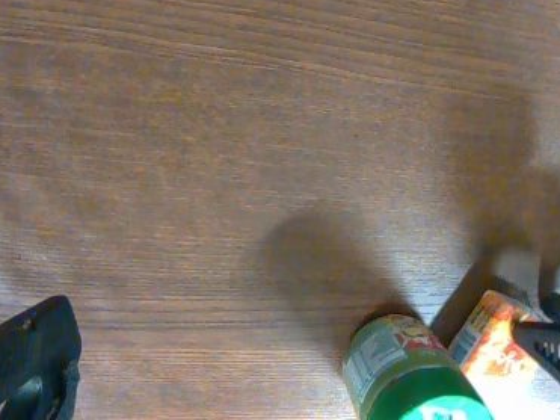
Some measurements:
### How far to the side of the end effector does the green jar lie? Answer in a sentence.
Laterally, the green jar lies away from the gripper tips by 4.4 cm to the right.

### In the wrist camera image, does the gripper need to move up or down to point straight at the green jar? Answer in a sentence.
In the gripper's camera frame, the direction toward the green jar is down.

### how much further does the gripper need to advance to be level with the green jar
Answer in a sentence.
Projected onto the approach axis, the distance from the fingertips to the green jar comes to 10.6 cm.

